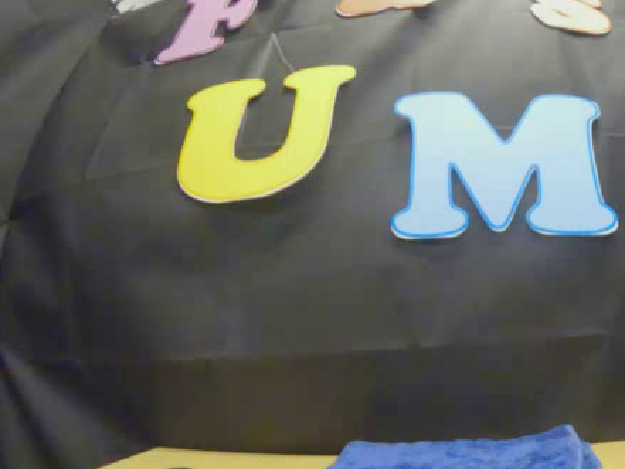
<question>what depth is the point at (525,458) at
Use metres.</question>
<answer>The z-distance from the camera to the point at (525,458) is 0.46 m.</answer>
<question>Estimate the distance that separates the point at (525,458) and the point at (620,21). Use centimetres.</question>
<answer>A straight line from the point at (525,458) to the point at (620,21) would be 120 cm long.</answer>
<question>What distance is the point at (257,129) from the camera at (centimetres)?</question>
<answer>Seen from the camera, the point at (257,129) lies at a depth of 96 cm.</answer>
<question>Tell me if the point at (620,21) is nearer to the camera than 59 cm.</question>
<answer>Nope</answer>
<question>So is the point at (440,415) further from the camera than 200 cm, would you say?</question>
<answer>Nope</answer>
